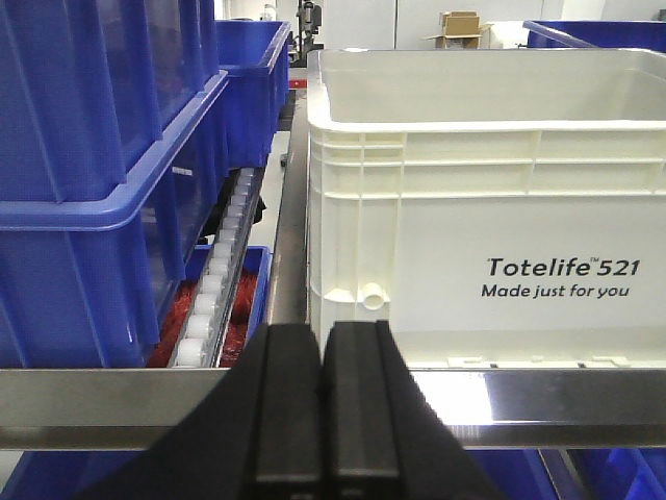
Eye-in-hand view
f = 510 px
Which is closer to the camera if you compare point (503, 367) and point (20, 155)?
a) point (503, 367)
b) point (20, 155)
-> b
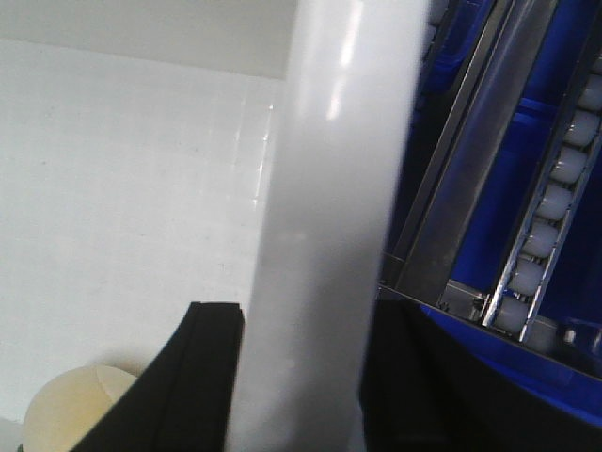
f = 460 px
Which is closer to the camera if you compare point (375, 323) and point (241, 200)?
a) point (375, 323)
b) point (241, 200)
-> a
